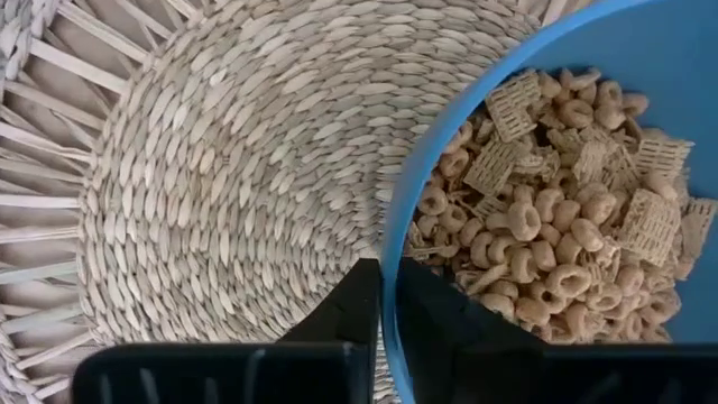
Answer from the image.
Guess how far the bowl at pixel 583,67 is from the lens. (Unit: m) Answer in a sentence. The bowl at pixel 583,67 lies at roughly 0.135 metres from the camera.
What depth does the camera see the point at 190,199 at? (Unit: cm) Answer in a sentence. The camera is separated from the point at 190,199 by 15.3 centimetres.
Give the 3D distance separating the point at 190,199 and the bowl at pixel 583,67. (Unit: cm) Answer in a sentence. Taking depth into account, the point at 190,199 and the bowl at pixel 583,67 are 16.4 centimetres apart.
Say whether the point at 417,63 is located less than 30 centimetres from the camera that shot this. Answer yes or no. yes
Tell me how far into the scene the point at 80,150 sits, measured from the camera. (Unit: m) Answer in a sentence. The range from the camera to the point at 80,150 is 0.144 metres.
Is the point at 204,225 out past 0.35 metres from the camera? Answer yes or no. no
